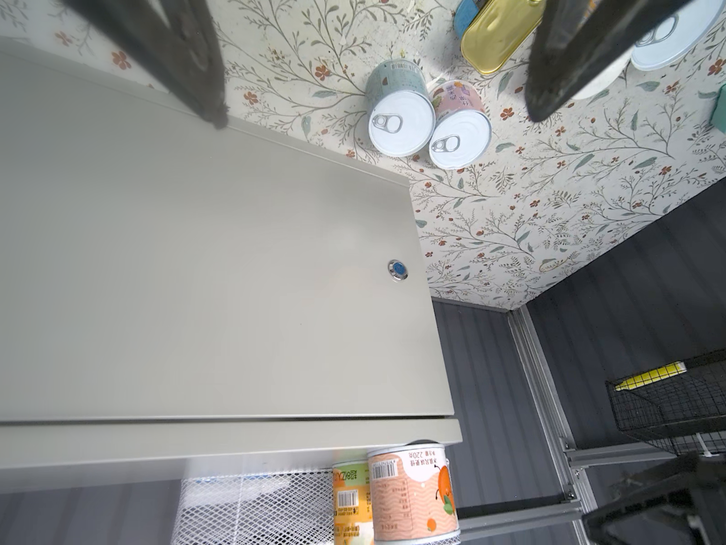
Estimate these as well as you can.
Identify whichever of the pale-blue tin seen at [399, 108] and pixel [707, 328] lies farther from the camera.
Pixel [707, 328].

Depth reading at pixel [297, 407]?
24.2 centimetres.

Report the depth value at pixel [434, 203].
52.5 centimetres.

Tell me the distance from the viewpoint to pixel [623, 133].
43.7 centimetres.

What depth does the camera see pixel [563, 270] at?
72.5 centimetres.

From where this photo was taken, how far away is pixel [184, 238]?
28.1 centimetres.

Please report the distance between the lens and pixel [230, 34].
32.1 centimetres.

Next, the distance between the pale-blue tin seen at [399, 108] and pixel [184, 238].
24.5 centimetres.

